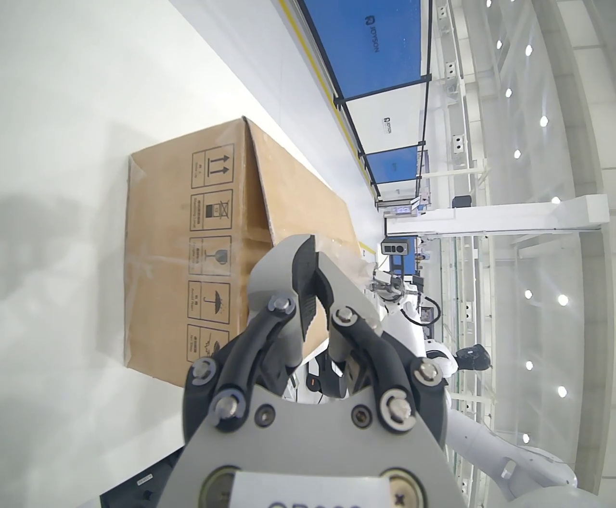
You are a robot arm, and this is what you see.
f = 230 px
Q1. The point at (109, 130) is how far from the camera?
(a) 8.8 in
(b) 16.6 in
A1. a

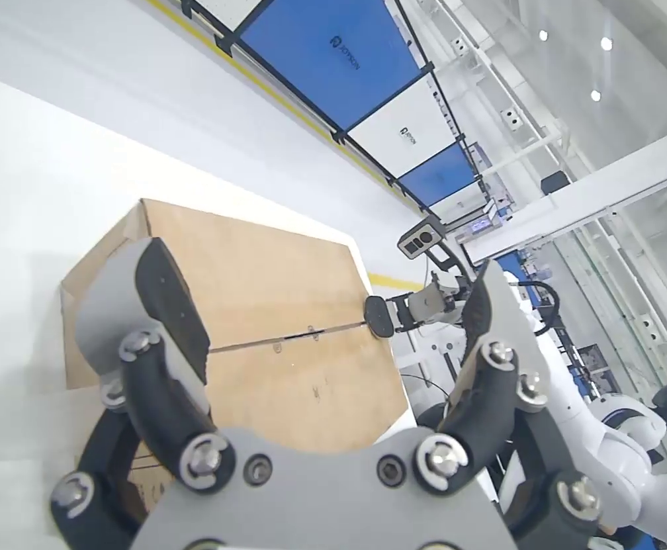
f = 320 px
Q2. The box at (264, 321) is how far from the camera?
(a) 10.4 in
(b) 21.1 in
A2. a

